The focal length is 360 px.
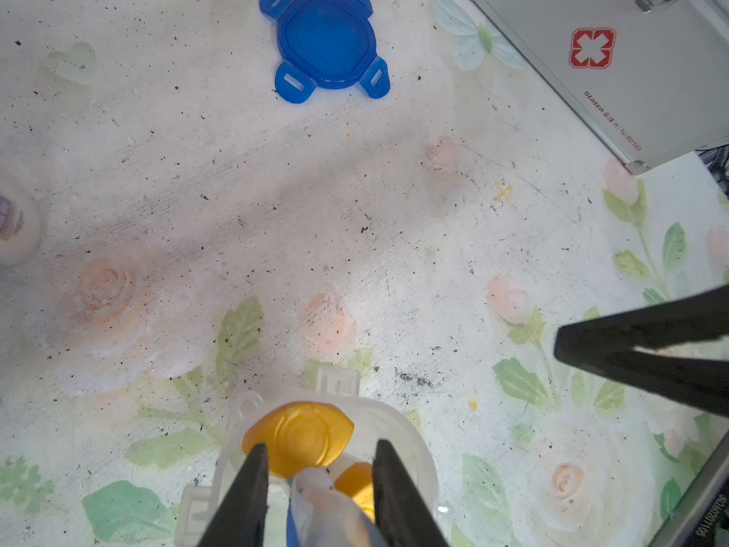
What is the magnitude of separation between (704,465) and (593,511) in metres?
0.128

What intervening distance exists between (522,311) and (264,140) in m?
0.253

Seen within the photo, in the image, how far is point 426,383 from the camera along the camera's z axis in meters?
0.285

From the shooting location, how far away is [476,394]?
298 mm

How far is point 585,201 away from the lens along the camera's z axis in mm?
374

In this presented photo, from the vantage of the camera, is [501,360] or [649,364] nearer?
[649,364]

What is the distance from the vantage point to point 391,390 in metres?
0.275

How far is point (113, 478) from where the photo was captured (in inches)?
8.14

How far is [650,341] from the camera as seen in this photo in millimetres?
115

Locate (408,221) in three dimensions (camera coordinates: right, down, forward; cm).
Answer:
(3.5, -4.1, 30.6)

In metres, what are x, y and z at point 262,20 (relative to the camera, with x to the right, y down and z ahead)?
(-0.088, -0.203, 0.296)

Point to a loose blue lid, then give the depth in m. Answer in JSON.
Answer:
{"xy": [326, 42], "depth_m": 0.304}

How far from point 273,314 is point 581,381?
26.7 centimetres

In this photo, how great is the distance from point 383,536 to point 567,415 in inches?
11.65

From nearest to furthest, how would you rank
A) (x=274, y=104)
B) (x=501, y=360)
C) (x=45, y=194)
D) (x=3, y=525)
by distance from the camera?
(x=3, y=525), (x=45, y=194), (x=274, y=104), (x=501, y=360)

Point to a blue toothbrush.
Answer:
(335, 534)

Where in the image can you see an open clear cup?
(416, 442)

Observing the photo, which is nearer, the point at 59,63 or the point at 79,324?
the point at 79,324

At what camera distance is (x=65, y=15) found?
0.242m

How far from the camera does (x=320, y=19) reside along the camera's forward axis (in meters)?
0.307
